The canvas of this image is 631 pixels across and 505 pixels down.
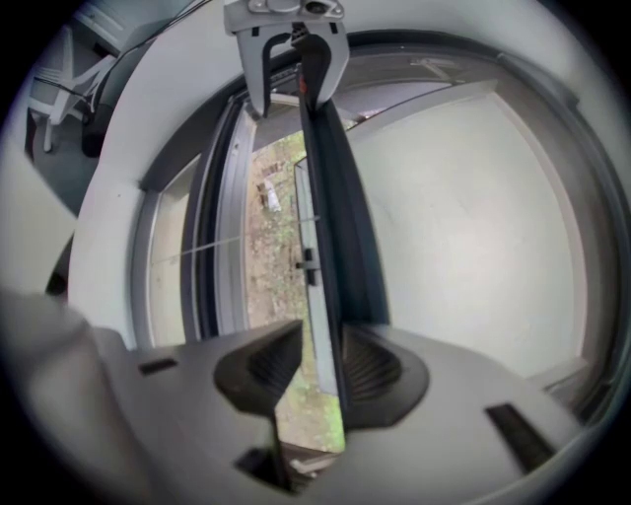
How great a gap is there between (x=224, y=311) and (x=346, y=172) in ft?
0.768

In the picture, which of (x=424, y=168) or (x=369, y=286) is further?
(x=424, y=168)

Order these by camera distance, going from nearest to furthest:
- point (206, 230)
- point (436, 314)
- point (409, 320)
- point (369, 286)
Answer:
point (369, 286) < point (206, 230) < point (436, 314) < point (409, 320)

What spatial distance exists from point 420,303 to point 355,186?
1.045 feet

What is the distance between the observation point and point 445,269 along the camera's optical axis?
10.45 inches

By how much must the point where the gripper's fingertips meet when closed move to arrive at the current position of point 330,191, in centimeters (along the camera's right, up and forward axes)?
(1.8, 10.4, 1.9)

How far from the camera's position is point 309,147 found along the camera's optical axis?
0.429 feet

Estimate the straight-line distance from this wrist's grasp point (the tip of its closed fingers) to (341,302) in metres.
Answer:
0.028

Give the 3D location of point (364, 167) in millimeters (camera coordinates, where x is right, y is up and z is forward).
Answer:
(139, 249, 407)

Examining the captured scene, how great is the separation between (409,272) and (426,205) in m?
0.165

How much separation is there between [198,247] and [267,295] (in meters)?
1.551

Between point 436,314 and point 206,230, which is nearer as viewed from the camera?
point 206,230

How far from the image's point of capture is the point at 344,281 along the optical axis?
0.371 ft

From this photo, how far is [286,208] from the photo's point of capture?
191.0cm

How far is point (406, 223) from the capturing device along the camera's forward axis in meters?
0.326

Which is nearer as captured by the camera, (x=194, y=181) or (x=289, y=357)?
(x=289, y=357)

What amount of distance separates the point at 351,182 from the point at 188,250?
0.729ft

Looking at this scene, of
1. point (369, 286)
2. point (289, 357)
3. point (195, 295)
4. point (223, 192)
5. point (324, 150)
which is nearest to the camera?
point (289, 357)

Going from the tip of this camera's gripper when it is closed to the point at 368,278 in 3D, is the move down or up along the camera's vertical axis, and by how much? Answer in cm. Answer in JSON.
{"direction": "up", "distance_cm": 3.1}

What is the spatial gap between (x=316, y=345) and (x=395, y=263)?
1.056 feet

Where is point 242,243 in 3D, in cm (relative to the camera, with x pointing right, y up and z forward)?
(-16.0, 1.2, 28.9)

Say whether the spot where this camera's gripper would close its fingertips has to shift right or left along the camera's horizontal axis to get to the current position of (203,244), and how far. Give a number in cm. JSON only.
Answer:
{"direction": "left", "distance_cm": 15.7}

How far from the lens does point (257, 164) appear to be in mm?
1855

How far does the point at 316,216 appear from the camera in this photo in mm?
120

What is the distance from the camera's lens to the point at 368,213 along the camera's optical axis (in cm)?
11.2

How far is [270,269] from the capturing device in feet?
5.448

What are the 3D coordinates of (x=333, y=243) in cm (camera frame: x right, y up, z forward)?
(1.2, 0.5, 12.0)
